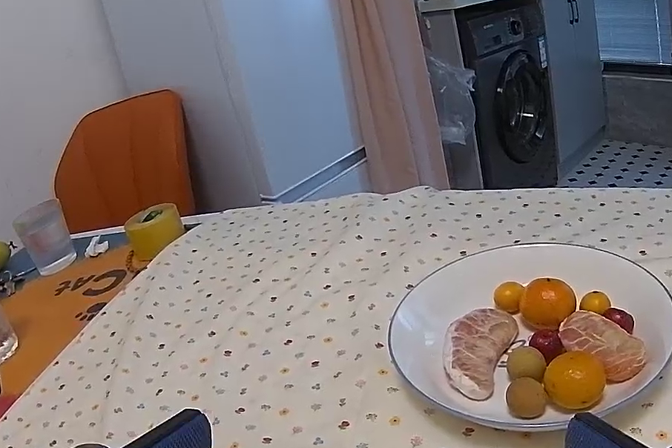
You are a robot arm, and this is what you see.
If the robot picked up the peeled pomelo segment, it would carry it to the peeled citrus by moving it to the right in the frame.
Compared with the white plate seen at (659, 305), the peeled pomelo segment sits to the left in the photo.
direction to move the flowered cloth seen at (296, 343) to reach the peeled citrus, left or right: right
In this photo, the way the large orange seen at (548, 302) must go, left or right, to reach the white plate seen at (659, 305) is right.
